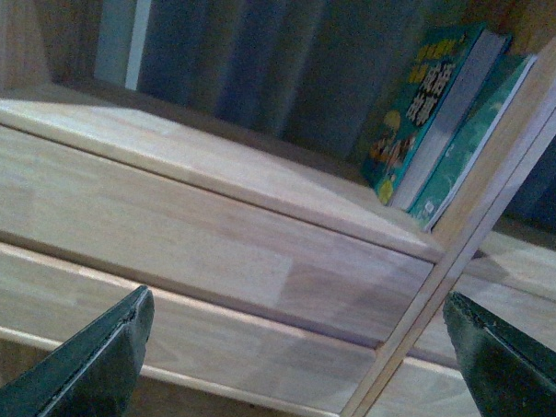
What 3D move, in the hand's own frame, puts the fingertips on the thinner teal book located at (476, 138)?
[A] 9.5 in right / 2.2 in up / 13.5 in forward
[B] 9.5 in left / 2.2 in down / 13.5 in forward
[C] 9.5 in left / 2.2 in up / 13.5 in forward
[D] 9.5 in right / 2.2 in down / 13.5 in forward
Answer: [D] 9.5 in right / 2.2 in down / 13.5 in forward
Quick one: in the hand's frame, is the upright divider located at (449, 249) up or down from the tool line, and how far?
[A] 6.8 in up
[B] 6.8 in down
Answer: [B] 6.8 in down
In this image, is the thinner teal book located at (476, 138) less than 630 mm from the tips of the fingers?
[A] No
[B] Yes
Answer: [B] Yes
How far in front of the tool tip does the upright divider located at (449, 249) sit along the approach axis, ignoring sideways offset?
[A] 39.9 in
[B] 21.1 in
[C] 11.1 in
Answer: [C] 11.1 in
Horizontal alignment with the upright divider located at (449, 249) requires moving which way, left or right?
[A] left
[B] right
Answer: [B] right
